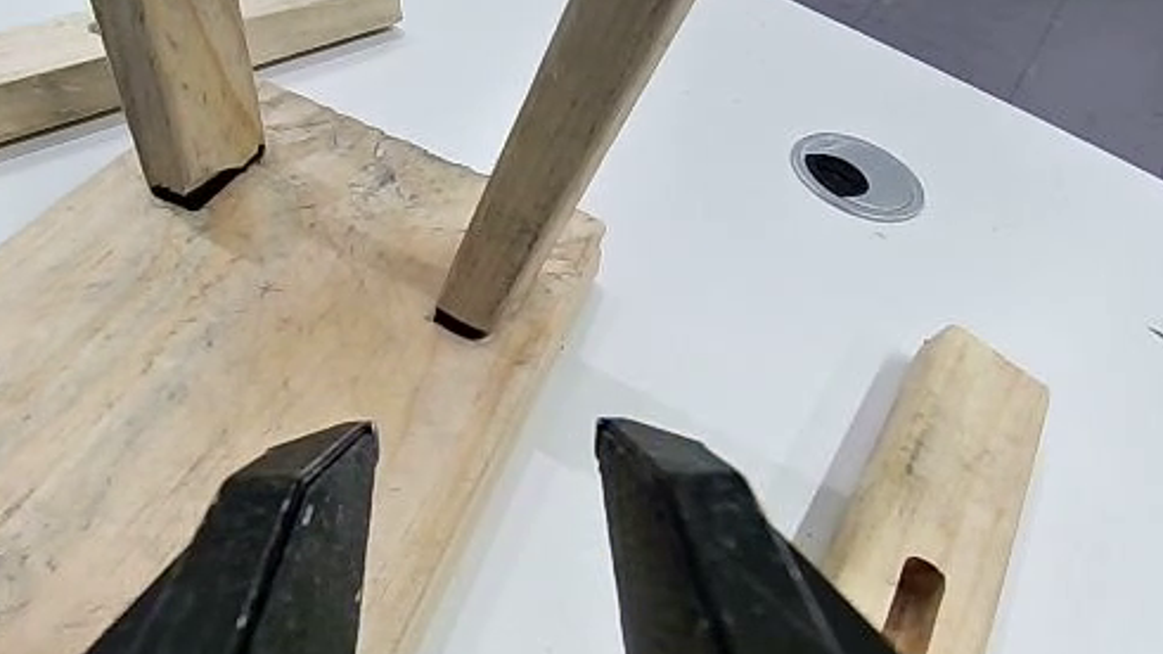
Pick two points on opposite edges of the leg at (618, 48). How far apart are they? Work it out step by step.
Physical size ≈ 2.0 cm
Endpoints: (562, 17), (653, 67)
Apparent size = √((653 - 562)² + (67 - 17)²) = 104 px
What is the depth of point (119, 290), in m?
0.18
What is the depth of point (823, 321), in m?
0.26
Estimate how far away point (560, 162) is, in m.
0.16
